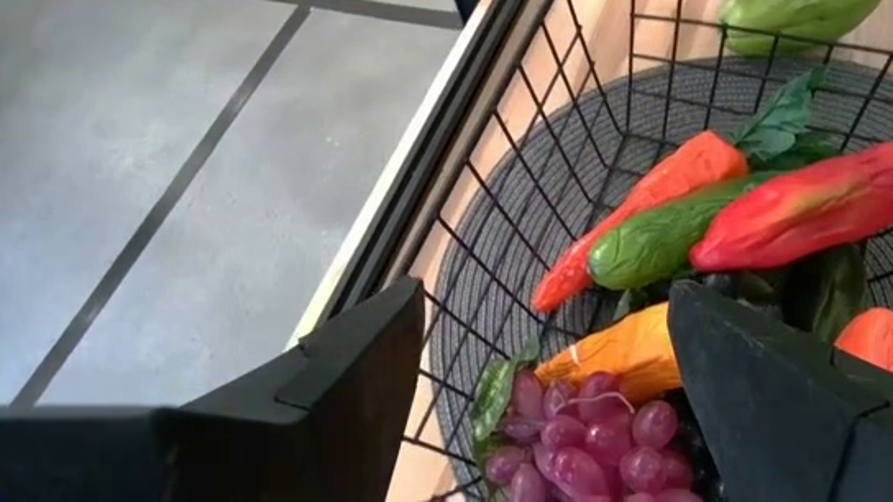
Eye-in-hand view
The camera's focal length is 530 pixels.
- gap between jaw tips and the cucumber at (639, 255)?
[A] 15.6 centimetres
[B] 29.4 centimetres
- A
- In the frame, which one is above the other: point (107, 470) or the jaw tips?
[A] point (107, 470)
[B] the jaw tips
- B
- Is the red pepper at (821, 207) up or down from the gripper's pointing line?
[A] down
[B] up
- A
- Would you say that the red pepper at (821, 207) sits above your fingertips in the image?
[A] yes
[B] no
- A
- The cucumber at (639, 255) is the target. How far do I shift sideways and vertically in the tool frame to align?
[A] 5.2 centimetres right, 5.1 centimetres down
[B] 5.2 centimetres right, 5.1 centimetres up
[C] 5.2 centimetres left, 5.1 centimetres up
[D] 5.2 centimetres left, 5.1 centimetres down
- A
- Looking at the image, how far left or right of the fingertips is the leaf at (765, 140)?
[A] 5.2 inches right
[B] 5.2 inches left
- A
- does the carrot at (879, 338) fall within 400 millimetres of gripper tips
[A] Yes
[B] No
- A
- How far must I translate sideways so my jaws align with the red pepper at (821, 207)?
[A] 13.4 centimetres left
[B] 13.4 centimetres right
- B
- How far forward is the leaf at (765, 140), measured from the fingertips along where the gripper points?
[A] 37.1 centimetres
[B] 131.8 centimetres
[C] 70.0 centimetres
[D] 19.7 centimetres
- D
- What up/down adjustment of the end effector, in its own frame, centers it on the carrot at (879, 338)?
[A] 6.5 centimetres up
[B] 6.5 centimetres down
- B
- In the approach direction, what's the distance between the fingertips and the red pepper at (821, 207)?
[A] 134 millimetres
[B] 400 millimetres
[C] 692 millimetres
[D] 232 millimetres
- A
